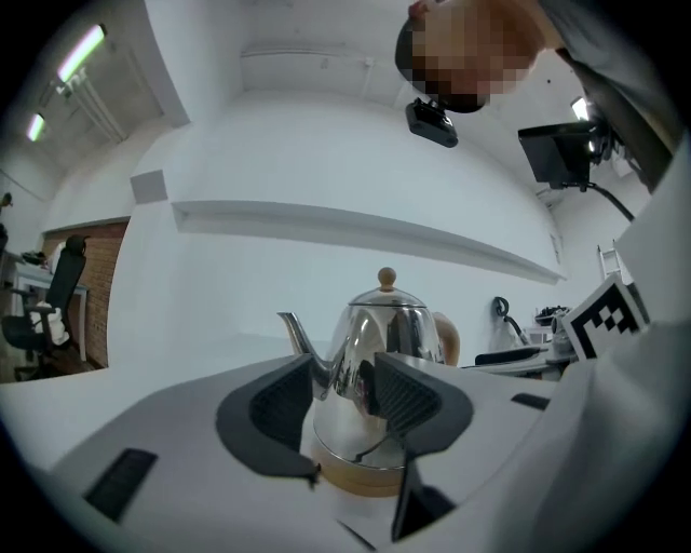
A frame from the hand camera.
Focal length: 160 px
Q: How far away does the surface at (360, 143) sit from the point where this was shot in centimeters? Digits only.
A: 102.8
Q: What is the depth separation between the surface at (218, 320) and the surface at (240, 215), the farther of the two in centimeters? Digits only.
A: 13.0
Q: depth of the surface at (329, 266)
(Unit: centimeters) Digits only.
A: 94.5
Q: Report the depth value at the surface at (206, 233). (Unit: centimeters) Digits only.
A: 83.3
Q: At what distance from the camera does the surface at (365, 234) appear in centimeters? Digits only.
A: 103.0
